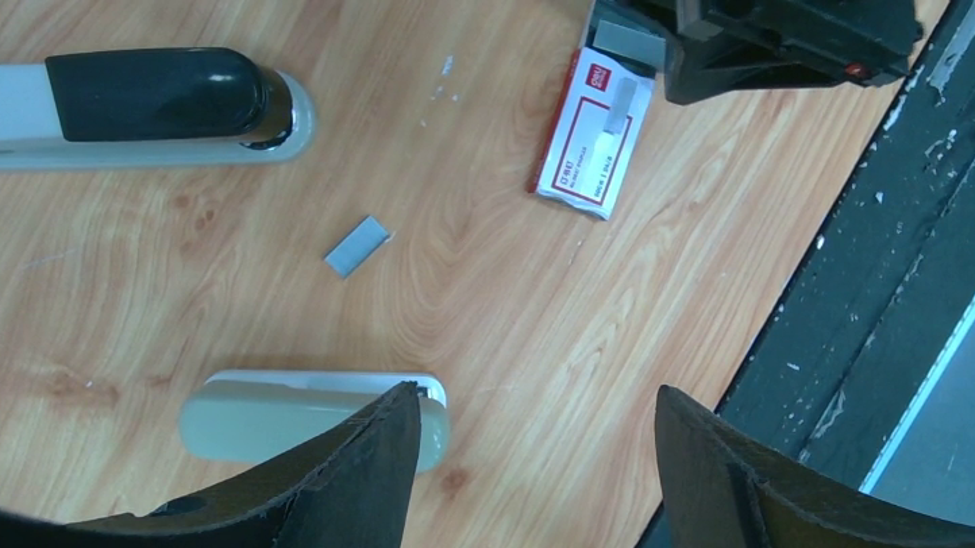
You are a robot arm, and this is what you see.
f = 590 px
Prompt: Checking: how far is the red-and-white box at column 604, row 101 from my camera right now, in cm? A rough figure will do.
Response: 26 cm

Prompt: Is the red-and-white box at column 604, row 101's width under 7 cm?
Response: yes

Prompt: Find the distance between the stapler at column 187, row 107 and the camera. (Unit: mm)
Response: 182 mm

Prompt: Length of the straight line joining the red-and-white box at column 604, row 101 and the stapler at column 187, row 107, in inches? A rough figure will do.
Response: 6 in

